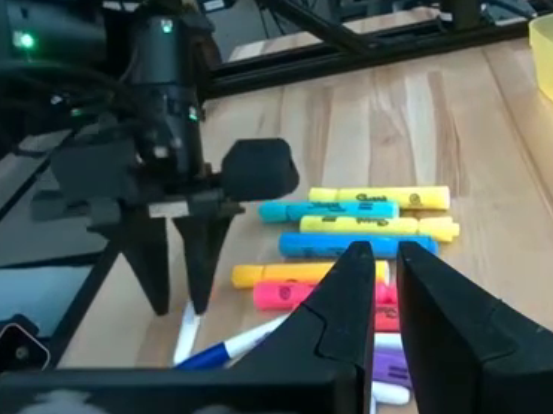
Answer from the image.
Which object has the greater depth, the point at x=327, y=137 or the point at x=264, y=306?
The point at x=327, y=137, I'd say.

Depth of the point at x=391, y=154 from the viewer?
453 mm, roughly.

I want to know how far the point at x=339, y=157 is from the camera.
Around 476 mm.

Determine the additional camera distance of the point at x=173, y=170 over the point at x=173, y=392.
Around 269 mm, I think.

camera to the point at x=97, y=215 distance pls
That's 320 mm.

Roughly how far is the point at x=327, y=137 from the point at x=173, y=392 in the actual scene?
That's roughly 486 mm.

